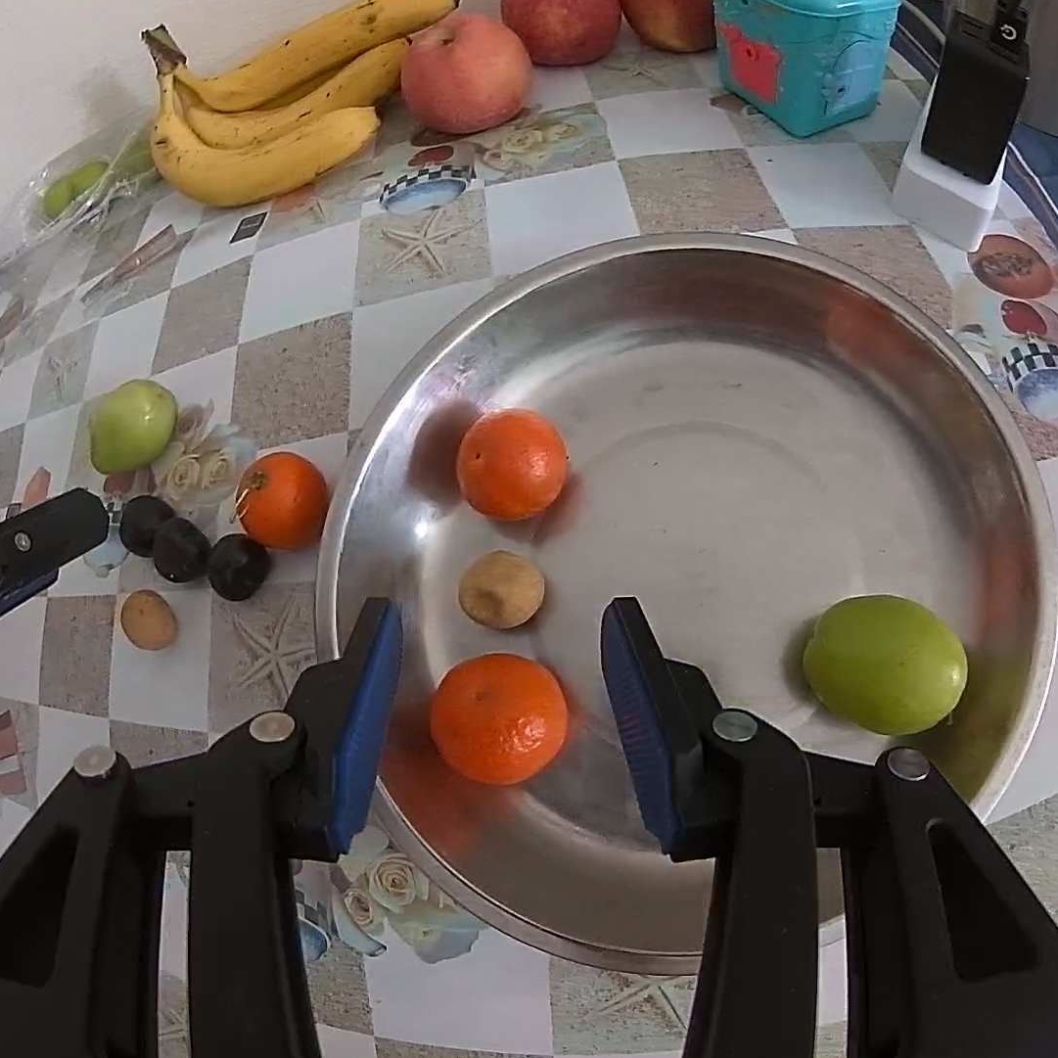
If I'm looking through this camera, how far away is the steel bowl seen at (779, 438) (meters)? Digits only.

0.195

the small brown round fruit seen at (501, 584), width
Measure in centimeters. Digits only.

2.6

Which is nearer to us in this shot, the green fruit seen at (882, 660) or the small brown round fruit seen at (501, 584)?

green fruit

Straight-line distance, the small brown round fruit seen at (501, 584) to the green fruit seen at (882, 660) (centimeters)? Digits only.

11.5

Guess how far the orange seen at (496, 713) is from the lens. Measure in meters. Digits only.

0.155

